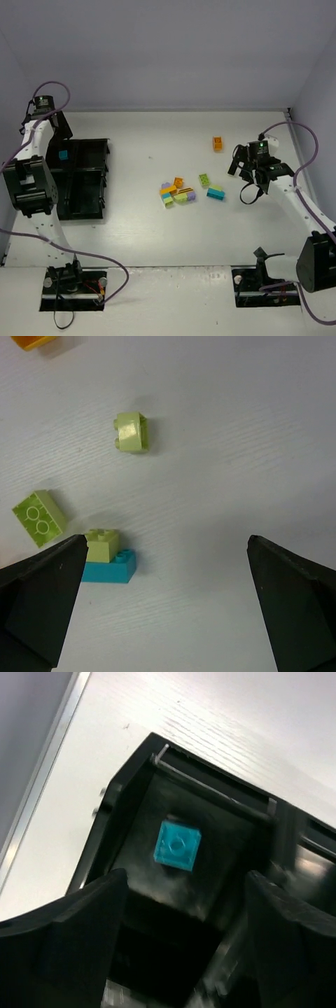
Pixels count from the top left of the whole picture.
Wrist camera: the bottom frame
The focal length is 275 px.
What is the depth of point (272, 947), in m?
0.097
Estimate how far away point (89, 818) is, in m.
0.246
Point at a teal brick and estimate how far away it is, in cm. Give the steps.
Position in the image: (177, 846)
Edge pixels: (171, 866), (182, 825)
Size in the image = sqrt((182 - 171)^2 + (866 - 825)^2) = 42 px
True size ≈ 3.5 cm
Distance from the camera = focal length * true size / size in the image = 275 * 3.5 / 42 = 22.9 cm
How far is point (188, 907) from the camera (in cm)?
26.0
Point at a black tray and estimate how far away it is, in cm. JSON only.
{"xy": [123, 791], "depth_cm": 16.5}
